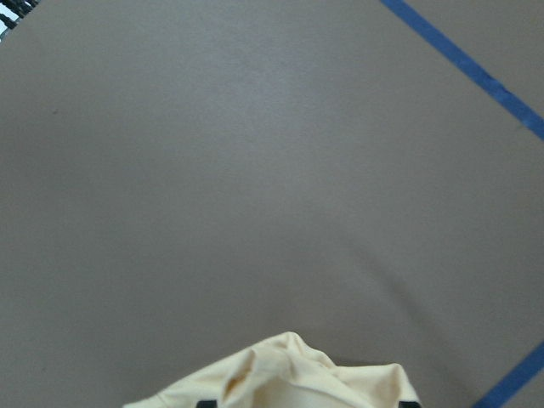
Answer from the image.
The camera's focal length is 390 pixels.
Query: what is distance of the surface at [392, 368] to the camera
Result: 21.9 centimetres
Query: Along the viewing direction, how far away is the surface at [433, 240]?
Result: 22.9 centimetres
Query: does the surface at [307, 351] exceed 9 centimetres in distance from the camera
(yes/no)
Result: Yes
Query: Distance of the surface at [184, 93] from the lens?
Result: 27.0 centimetres
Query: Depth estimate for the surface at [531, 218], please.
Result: 22.3 centimetres
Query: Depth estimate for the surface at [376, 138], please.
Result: 24.4 centimetres
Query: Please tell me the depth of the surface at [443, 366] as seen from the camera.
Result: 21.8 centimetres
